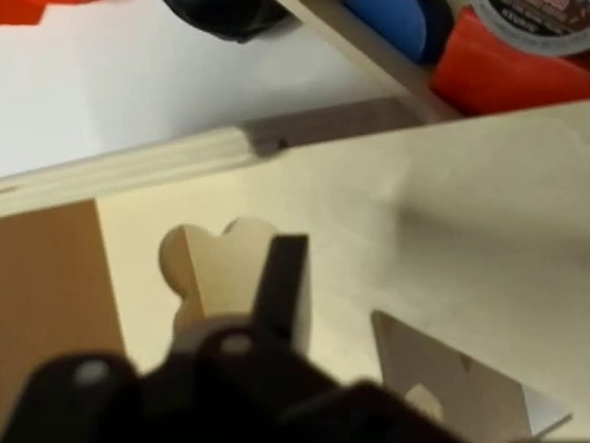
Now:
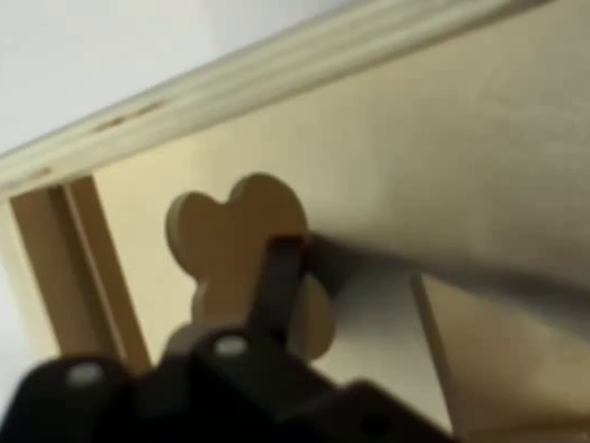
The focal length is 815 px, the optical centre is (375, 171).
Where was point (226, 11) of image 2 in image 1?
[66, 70]
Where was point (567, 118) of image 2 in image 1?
[230, 240]
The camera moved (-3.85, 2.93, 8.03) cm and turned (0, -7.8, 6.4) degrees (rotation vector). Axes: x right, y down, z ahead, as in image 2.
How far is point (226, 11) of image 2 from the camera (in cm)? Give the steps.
Same point in image 1: (66, 70)
Lens distortion: small
With the camera's turn undone = (66, 70) rotated by (0, 7.8, -6.4) degrees = (178, 102)
Shift in y = 102 - 11 = 91 px
Pixels from centre = 102 - 171 = -69 px
Depth = (focal length × move down - pixels from centre × move ahead) / shift = (815 × 2.93 - (-69) × 8.03) / 91 = (2387.95 - (-554.07)) / 91 = 2942.02 / 91 = 32.3 cm
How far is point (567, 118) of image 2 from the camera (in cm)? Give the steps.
Same point in image 1: (230, 240)
Lens distortion: small
With the camera's turn undone = (230, 240) rotated by (0, 7.8, -6.4) degrees = (351, 248)
Shift in x = 351 - 567 = -216 px
Pixels from centre = 351 - 375 = -24 px
Depth = (focal length × move right - pixels from centre × move ahead) / shift = (815 × (-3.85) - (-24) × 8.03) / (-216) = (-3137.75 - (-192.72)) / (-216) = -2945.03 / (-216) = 13.6 cm
